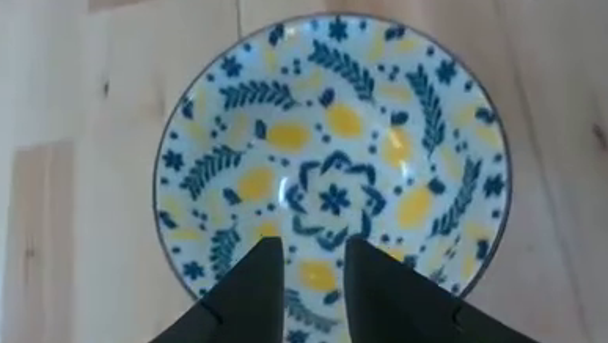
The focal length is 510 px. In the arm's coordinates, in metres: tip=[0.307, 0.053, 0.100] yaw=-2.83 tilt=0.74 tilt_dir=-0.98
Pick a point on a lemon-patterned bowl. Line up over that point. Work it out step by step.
Lemon-patterned bowl: at (333, 142)
Going straight down, the gripper lands at: (356, 306)
Offset right in the picture ≈ -0.004 m
Offset up in the picture ≈ 0.068 m
Picture right, in the arm's axes = (cos(yaw), sin(yaw)) = (cos(-2.83), sin(-2.83)) = (-0.952, -0.307)
Picture up, in the arm's axes = (-sin(yaw), cos(yaw)) = (0.307, -0.952)
Move = offset right * picture right + offset up * picture up = -0.004 * (-0.952, -0.307) + 0.068 * (0.307, -0.952) = (0.025, -0.064) m
New position = tip + move = (0.307, 0.053) + (0.025, -0.064) = (0.332, -0.011) m
Distance to move = sqrt(0.025^2 + (-0.064)^2) = 0.069 m
Lined up already (within 0.02 m)? 0.069 >= 0.02, so no
